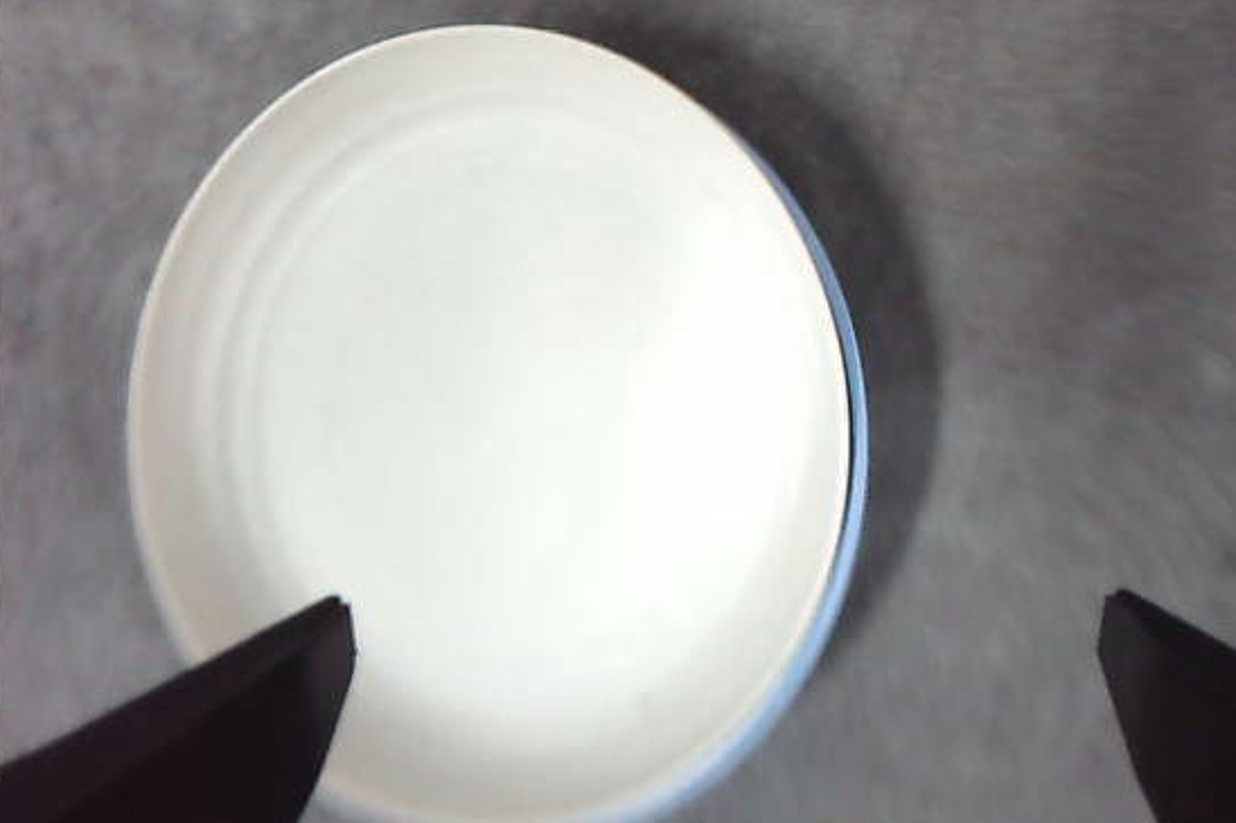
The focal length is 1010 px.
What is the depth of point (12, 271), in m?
0.37
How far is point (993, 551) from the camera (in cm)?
23.1
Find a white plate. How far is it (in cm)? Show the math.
Pixel: (495, 364)
Edges: (222, 160), (780, 709)
Size in the image = √((780 − 222)² + (709 − 160)²) = 783 px
Real size ≈ 20.1 cm
Depth = focal length × real size ÷ size in the image = 1010 × 20.1 ÷ 783 = 25.9 cm
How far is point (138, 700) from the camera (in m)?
0.10
